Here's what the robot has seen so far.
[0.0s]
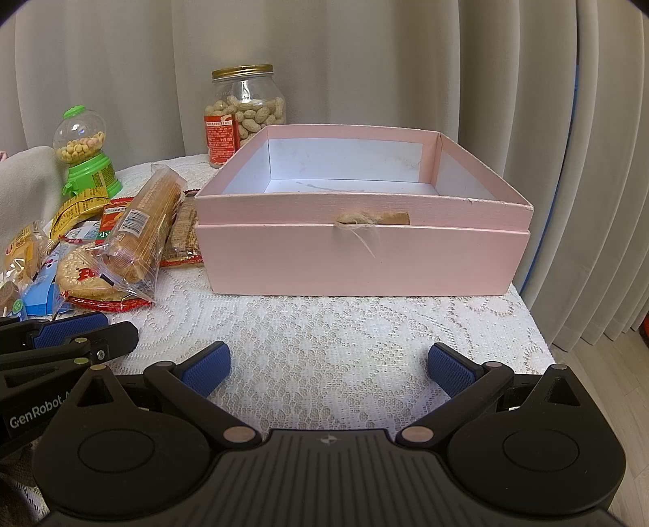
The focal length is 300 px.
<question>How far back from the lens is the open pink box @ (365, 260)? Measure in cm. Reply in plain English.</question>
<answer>From the lens, the open pink box @ (365, 260) is about 16.4 centimetres away.</answer>
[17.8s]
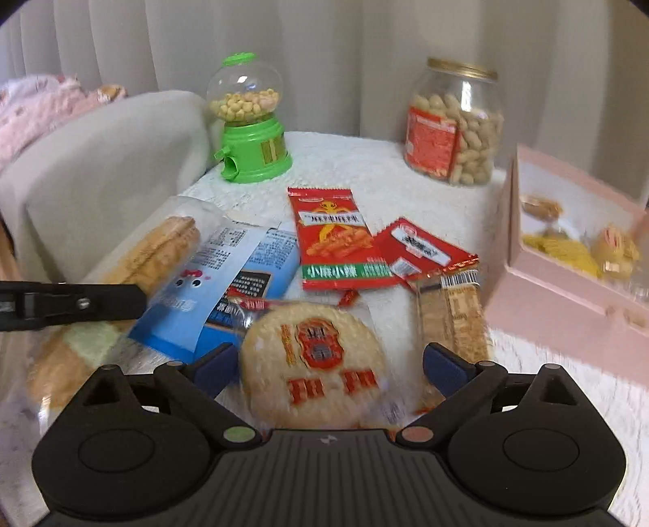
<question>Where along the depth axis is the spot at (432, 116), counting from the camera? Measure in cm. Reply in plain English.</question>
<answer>The picture puts the spot at (432, 116) at a depth of 28.7 centimetres.</answer>
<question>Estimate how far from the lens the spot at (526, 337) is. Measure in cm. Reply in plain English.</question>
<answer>The picture puts the spot at (526, 337) at a depth of 18.3 centimetres.</answer>
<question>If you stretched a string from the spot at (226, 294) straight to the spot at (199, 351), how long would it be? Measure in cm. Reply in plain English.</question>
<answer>The spot at (226, 294) and the spot at (199, 351) sit about 4.6 centimetres from each other.</answer>
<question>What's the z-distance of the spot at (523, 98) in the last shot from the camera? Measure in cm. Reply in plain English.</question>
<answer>The spot at (523, 98) in the last shot is at a depth of 26.0 centimetres.</answer>
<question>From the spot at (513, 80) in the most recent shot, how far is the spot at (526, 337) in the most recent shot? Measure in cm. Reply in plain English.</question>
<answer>The distance separating the spot at (513, 80) in the most recent shot and the spot at (526, 337) in the most recent shot is roughly 29.1 centimetres.</answer>
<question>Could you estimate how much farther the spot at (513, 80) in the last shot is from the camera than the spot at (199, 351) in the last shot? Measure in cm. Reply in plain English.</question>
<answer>Measured from the camera, the spot at (513, 80) in the last shot sits behind the spot at (199, 351) in the last shot by 8.6 centimetres.</answer>
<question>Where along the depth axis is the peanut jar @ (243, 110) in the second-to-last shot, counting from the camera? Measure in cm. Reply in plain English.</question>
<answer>The peanut jar @ (243, 110) in the second-to-last shot has a depth from the camera of 34.7 centimetres.</answer>
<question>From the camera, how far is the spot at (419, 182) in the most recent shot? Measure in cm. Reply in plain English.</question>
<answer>The spot at (419, 182) in the most recent shot sits 32.8 centimetres from the camera.</answer>
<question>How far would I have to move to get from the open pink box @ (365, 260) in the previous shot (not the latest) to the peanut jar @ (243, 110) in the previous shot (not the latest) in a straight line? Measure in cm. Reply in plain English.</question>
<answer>Taking depth into account, the open pink box @ (365, 260) in the previous shot (not the latest) and the peanut jar @ (243, 110) in the previous shot (not the latest) are 30.8 centimetres apart.</answer>
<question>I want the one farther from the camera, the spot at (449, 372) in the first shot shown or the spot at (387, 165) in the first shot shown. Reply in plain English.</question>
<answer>Comparing the spot at (449, 372) in the first shot shown with the spot at (387, 165) in the first shot shown, the object at greater depth is the spot at (387, 165) in the first shot shown.</answer>
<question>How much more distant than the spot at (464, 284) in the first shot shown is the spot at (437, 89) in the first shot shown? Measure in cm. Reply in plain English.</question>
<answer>The additional distance from the camera to the spot at (437, 89) in the first shot shown, beyond the spot at (464, 284) in the first shot shown, is 15.2 centimetres.</answer>
